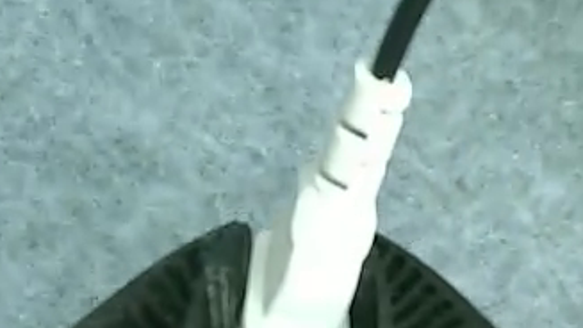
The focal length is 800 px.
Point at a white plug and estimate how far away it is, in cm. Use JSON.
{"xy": [307, 261], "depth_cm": 11.3}
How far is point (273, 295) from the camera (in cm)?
11.5
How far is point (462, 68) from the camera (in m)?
0.16
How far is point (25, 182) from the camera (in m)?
0.16
